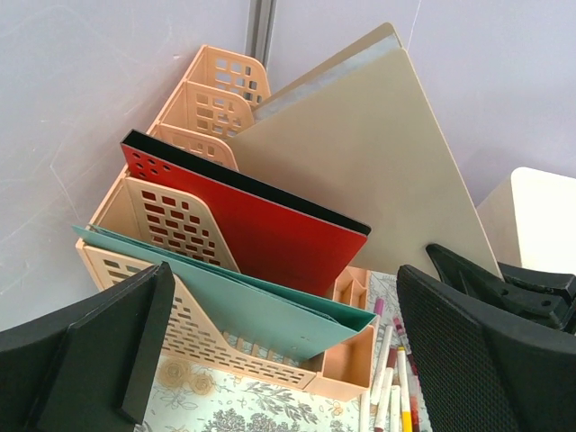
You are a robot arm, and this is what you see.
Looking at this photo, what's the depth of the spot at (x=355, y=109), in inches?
The spot at (x=355, y=109) sits about 12.8 inches away.

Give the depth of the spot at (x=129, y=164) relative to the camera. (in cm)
Looks like 37.0 centimetres.

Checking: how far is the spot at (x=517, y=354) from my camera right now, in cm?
It's 7.0 centimetres away.

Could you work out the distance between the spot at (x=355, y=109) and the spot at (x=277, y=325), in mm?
approx 205 millimetres

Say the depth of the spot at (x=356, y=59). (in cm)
Looks like 30.6 centimetres.

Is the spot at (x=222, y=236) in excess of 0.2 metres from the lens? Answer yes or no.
Yes

